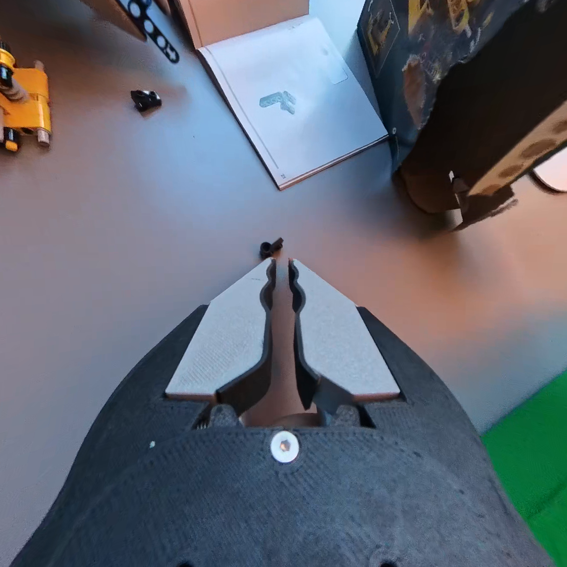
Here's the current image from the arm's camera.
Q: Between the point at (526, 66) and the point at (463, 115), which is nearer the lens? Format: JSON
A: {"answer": "point at (526, 66)"}
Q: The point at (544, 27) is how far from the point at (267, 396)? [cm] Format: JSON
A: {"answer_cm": 20.4}
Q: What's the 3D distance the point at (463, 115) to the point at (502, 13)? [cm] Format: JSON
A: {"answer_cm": 4.3}
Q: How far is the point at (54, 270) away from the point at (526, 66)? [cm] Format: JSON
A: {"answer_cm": 25.0}
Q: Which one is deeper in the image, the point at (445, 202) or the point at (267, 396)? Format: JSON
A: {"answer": "point at (445, 202)"}
